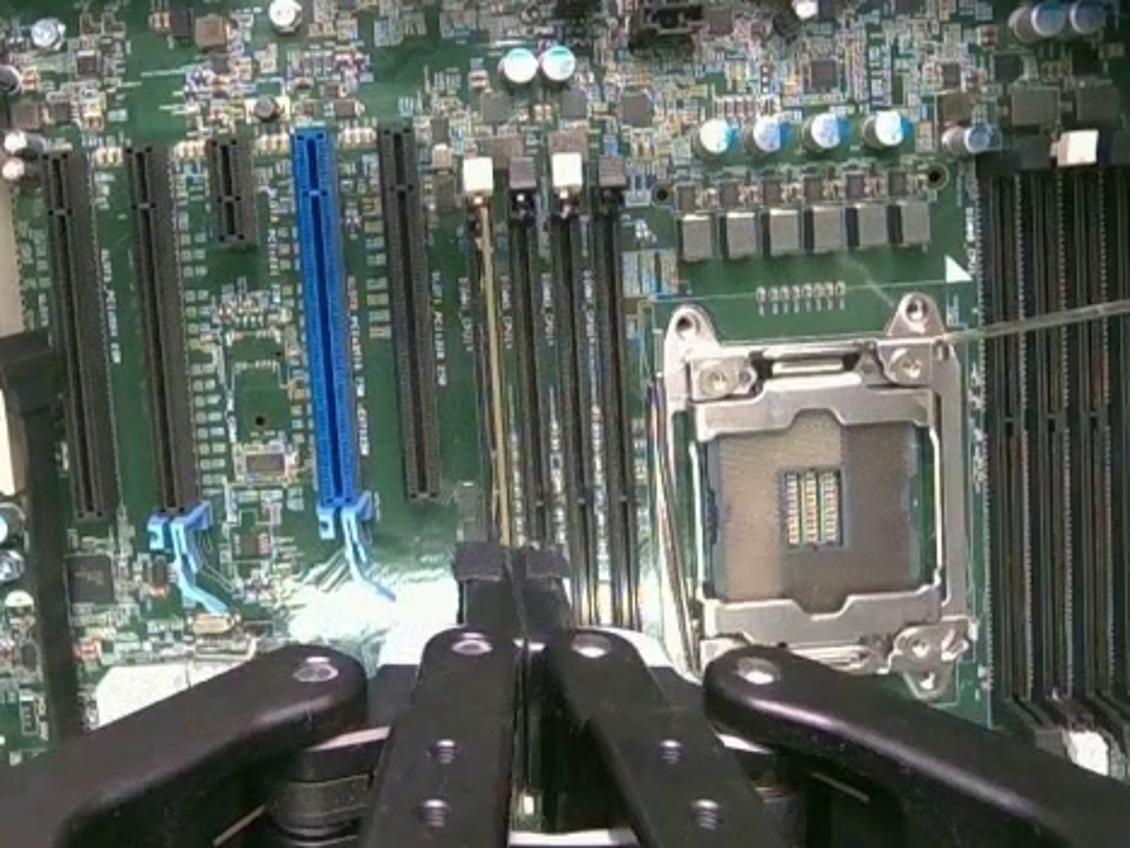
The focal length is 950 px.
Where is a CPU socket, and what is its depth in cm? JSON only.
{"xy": [822, 450], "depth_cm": 23.3}
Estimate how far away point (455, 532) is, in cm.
23.9
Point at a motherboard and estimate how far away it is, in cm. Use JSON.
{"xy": [457, 240], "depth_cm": 23.5}
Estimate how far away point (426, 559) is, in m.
0.24
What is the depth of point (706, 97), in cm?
23.1
